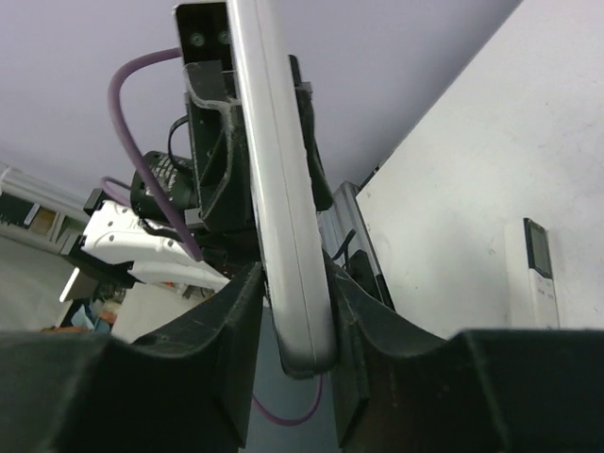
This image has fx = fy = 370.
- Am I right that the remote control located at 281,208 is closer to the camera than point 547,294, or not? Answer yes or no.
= Yes.
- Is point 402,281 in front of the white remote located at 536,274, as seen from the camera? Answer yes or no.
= No.
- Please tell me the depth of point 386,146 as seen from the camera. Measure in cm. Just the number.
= 68.6
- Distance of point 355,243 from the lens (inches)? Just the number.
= 23.7
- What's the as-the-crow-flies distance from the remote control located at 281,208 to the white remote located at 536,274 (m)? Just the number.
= 0.286
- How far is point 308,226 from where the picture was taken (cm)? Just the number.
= 10.6
